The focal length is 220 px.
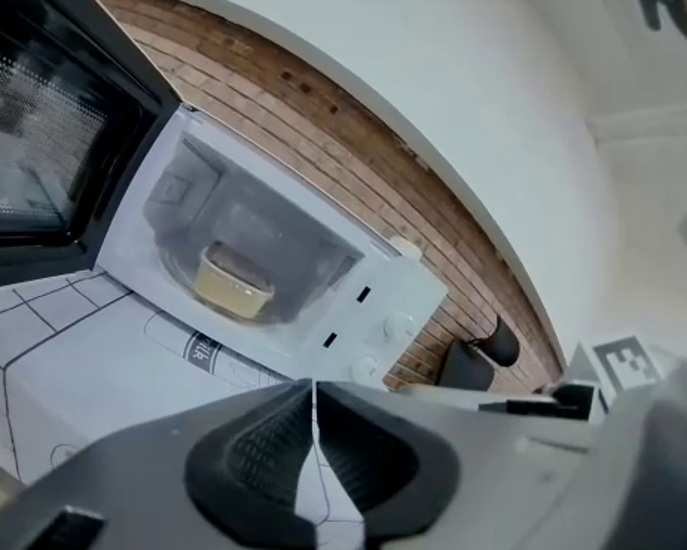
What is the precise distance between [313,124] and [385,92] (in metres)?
0.24

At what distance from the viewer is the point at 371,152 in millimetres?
721

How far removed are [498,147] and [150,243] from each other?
1.09 m

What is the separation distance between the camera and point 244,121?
57.0 cm

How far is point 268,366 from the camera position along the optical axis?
29.5 cm

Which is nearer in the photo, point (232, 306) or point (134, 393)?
point (134, 393)

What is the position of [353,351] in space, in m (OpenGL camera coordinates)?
(0.014, -0.101, -0.291)

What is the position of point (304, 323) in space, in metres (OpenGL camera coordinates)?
(-0.059, -0.074, -0.334)

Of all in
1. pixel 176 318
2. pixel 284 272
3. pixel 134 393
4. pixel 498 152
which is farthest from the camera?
pixel 498 152

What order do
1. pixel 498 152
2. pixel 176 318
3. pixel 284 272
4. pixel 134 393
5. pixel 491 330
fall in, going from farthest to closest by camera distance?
pixel 491 330 → pixel 498 152 → pixel 284 272 → pixel 176 318 → pixel 134 393

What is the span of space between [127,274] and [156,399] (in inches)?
6.53

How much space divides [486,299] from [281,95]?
1.25 meters

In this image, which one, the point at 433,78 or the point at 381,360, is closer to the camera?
the point at 381,360

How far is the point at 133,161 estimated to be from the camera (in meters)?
0.16

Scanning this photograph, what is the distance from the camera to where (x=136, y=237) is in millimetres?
226

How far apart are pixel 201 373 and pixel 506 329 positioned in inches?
45.13

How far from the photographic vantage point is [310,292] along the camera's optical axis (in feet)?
1.30

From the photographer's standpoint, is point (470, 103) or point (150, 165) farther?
point (470, 103)

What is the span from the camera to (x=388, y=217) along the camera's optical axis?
2.603 feet

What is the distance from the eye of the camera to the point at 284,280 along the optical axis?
53.4 centimetres

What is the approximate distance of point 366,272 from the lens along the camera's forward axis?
30.4 centimetres

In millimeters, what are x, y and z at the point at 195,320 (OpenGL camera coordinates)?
(-190, -61, -249)

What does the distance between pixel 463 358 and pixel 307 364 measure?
88.2cm
